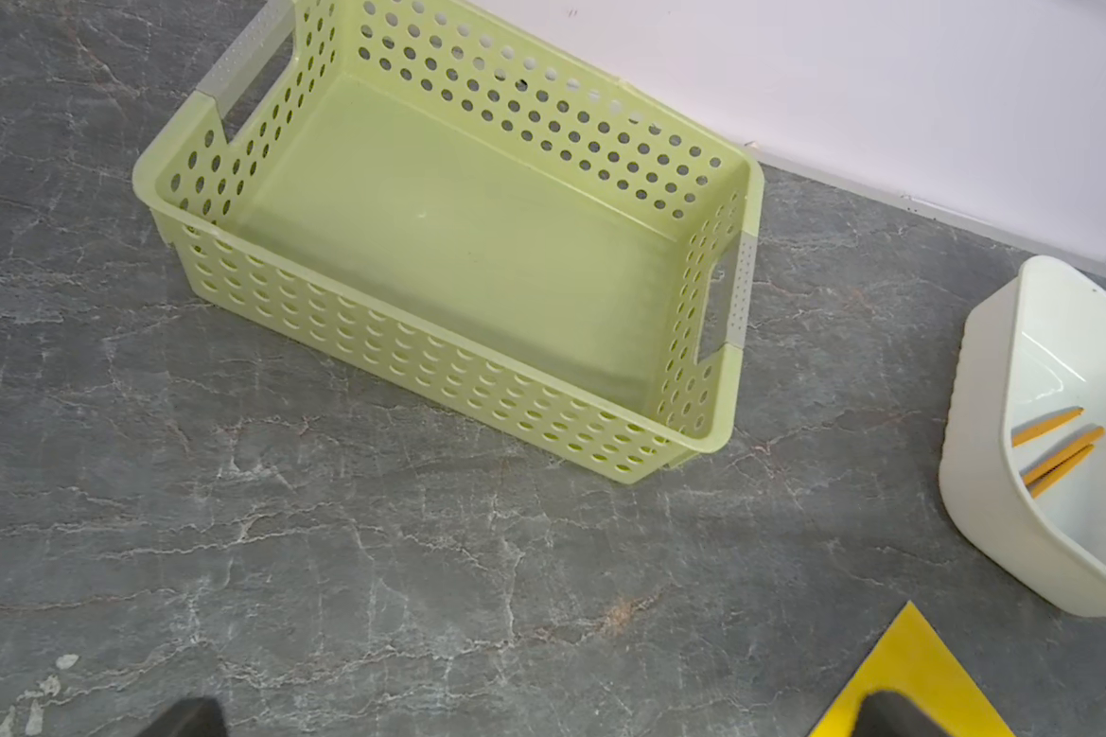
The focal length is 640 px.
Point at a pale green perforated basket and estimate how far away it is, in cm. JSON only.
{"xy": [454, 210], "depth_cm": 42.2}
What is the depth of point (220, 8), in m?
0.44
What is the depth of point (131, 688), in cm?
27.0
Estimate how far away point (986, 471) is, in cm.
41.2
